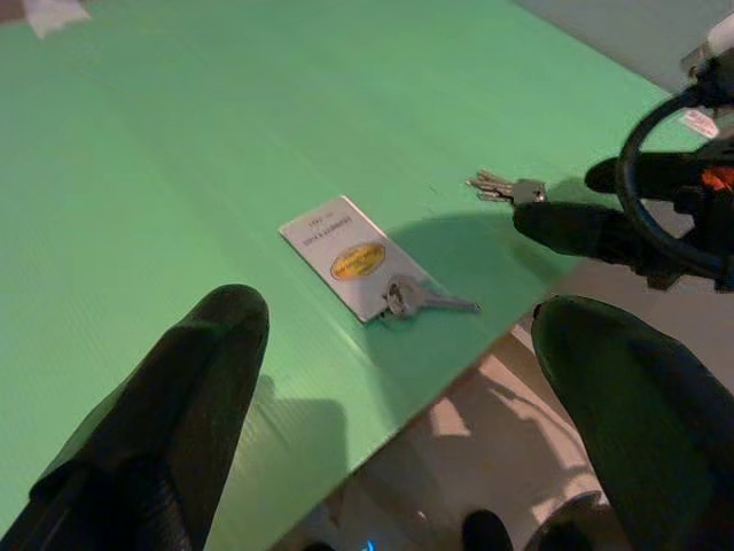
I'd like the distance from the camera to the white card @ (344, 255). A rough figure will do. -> 27 centimetres.
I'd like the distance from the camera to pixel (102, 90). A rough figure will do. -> 34 centimetres.
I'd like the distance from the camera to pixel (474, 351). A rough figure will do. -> 25 centimetres.
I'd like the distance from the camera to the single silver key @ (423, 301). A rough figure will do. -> 26 centimetres.
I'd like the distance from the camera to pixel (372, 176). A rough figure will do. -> 31 centimetres.
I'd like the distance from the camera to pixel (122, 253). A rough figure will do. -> 26 centimetres.
